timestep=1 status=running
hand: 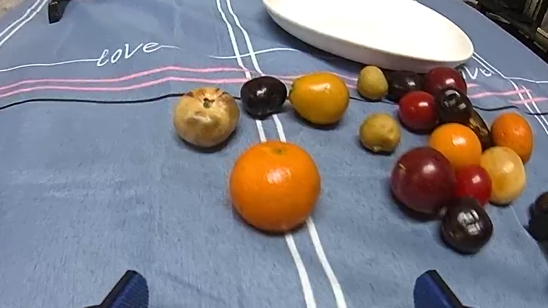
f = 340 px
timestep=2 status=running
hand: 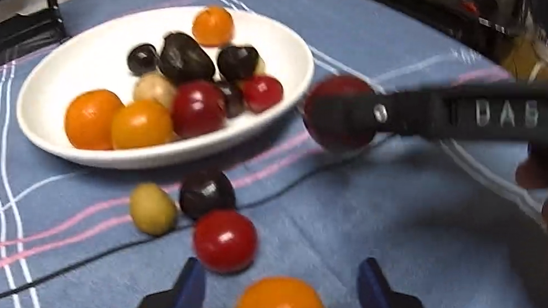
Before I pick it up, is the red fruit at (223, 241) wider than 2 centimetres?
yes
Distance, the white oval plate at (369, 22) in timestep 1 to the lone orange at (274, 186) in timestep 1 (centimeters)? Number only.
33.4
